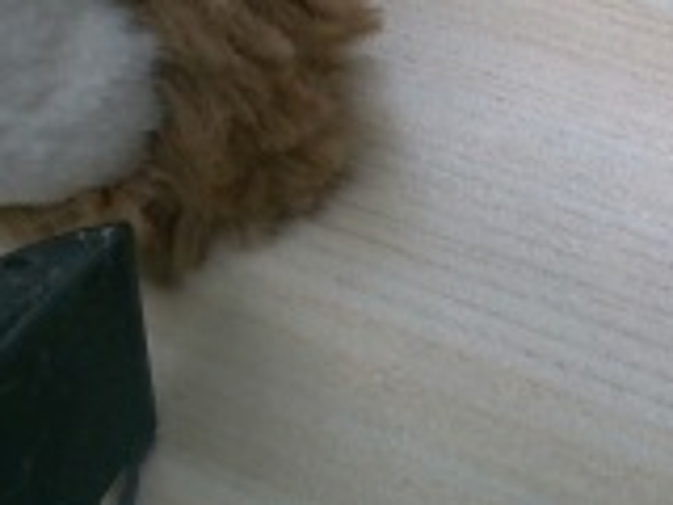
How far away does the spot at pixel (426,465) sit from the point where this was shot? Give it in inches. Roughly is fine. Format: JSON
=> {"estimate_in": 4}
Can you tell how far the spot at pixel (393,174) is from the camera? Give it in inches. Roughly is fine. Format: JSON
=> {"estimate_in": 4}
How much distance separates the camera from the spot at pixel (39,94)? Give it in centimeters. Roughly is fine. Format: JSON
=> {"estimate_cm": 10}
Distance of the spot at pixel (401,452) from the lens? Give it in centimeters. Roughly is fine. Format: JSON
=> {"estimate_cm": 10}
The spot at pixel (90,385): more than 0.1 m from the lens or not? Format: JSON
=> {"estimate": false}
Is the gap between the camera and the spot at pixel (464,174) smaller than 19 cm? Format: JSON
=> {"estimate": true}
